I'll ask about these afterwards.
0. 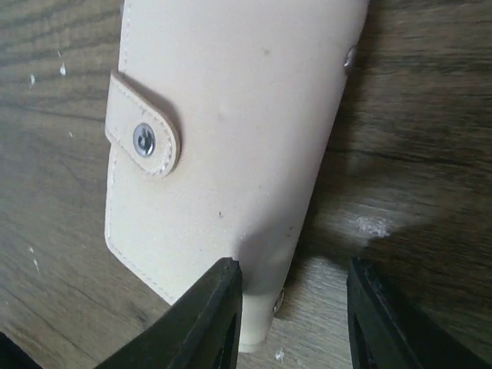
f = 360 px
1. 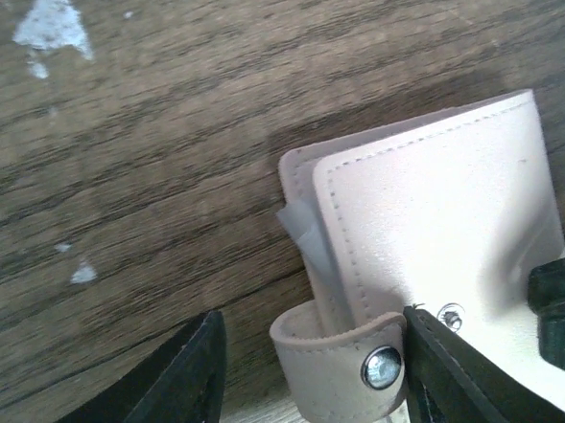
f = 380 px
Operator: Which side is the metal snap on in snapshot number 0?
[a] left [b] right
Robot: a
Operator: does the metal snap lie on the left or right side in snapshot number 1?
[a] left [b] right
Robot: b
